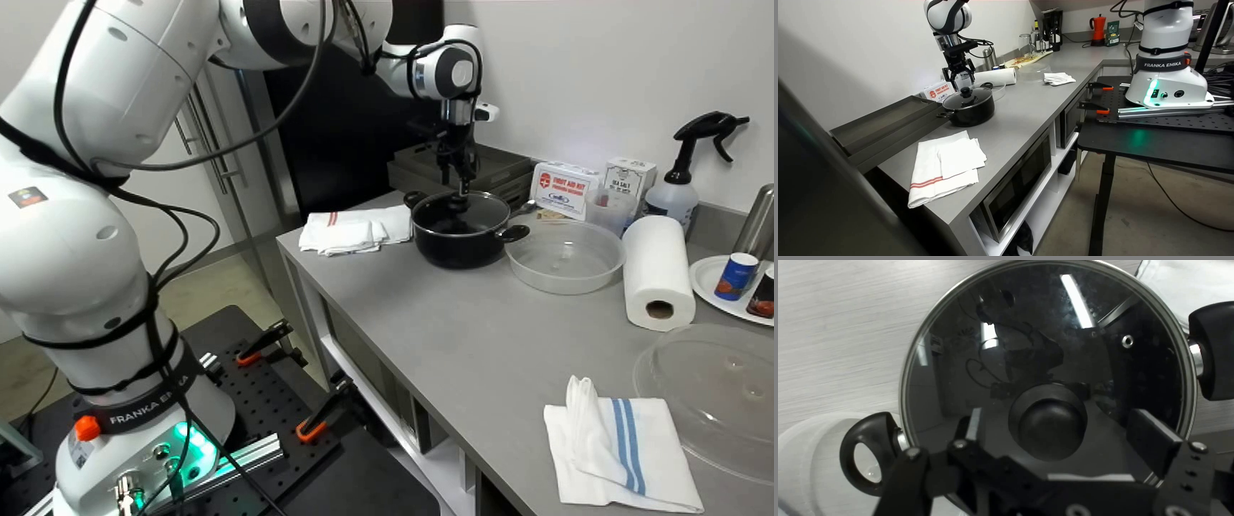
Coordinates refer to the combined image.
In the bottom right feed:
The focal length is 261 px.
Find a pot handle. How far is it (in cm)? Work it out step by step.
Position in the image: (1218, 349)
Opposite edges: (1211, 304), (1211, 400)
Size in the image = 400 - 304 = 96 px
Physical size ~ 7.8 cm
Depth = focal length * physical size / size in the image = 261 * 7.8 / 96 = 21.2 cm
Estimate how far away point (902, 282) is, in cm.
30.5
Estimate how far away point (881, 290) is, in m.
0.31
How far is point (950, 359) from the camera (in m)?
0.21
